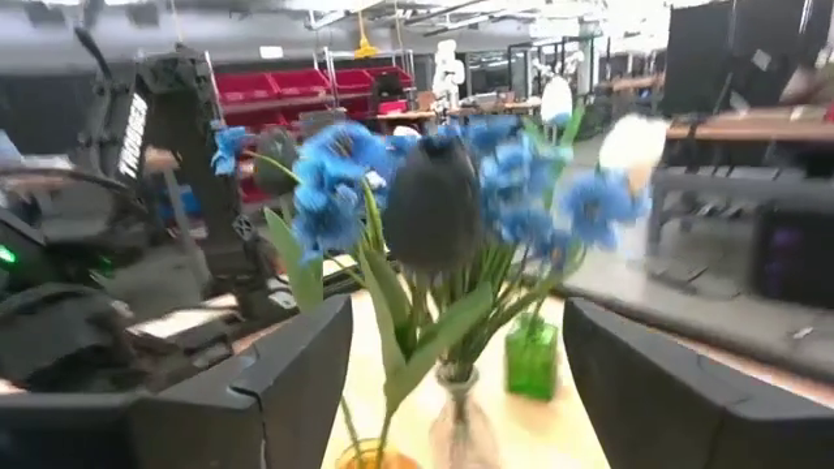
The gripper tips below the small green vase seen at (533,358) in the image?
No.
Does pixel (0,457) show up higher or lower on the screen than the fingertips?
Lower.
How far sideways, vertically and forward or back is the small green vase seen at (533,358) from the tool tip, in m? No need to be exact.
Right: 0.11 metres, down: 0.23 metres, forward: 0.28 metres.
